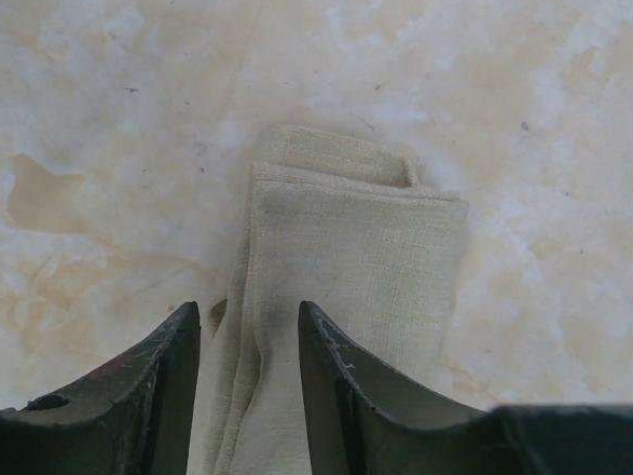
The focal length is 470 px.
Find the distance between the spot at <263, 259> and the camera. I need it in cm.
It's roughly 15.6 cm from the lens.

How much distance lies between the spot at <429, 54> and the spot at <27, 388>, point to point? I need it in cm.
It's about 21.4 cm.

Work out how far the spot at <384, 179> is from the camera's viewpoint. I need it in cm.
Approximately 17.4 cm.

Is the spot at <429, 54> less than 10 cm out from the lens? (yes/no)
no

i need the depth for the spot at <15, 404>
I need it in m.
0.169 m, roughly.

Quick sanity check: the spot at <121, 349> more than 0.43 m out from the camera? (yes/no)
no

